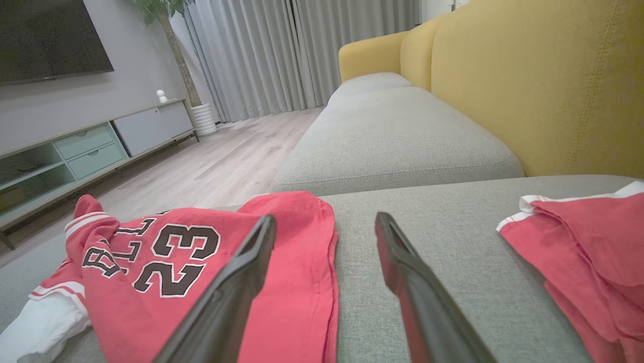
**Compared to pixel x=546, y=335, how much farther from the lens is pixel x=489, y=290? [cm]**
about 3.5 centimeters

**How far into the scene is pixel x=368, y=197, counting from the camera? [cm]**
about 36.5 centimeters

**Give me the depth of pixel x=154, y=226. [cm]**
about 30.1 centimeters

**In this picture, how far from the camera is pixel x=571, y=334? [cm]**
about 14.9 centimeters

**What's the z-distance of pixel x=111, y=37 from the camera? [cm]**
about 227.7 centimeters

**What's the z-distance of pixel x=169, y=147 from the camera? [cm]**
about 296.1 centimeters

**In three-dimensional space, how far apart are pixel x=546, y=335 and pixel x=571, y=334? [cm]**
about 1.5 centimeters

